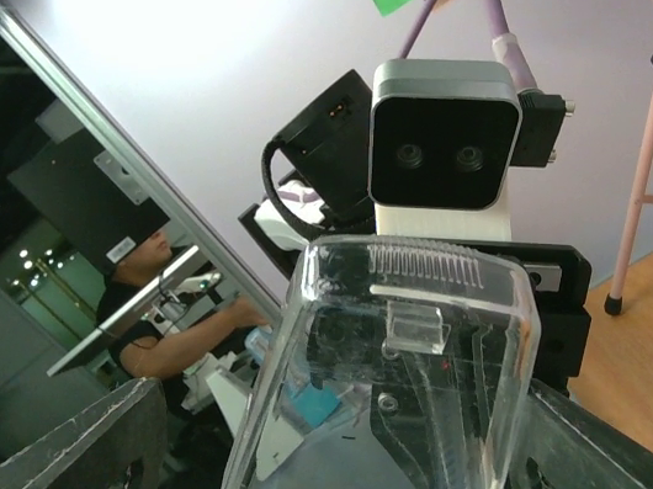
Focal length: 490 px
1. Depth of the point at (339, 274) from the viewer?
7.6 centimeters
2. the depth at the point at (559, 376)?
18.2 centimeters
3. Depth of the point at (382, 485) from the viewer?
8.2 centimeters
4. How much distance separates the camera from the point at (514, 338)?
7.3 centimeters
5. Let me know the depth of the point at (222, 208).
80.5 centimeters
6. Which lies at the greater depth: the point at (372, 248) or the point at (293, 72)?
the point at (293, 72)
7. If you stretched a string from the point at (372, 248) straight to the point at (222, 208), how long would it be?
75.2 centimeters
